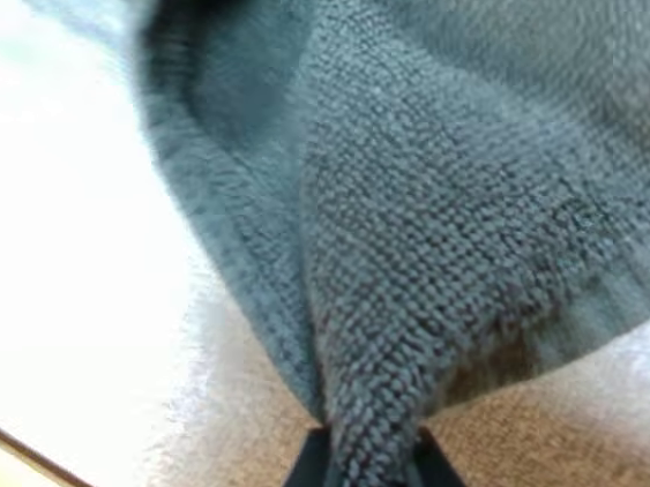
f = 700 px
[request] Please give distance of the spot at pixel (625, 188) from the spot at pixel (154, 98). Give it in metres. A rough figure will do.
[reply] distance from the spot at pixel (625, 188) to the spot at pixel (154, 98) is roughly 0.10 metres
[request] How long would a straight line from the spot at pixel (500, 164) to the spot at pixel (551, 150) be? Give it in metres. A rough figure will do.
[reply] The distance from the spot at pixel (500, 164) to the spot at pixel (551, 150) is 0.01 metres.
[request] What's the camera depth reading for the spot at pixel (625, 188)? Give it in metres. A rough figure will do.
[reply] The range from the camera to the spot at pixel (625, 188) is 0.14 metres.
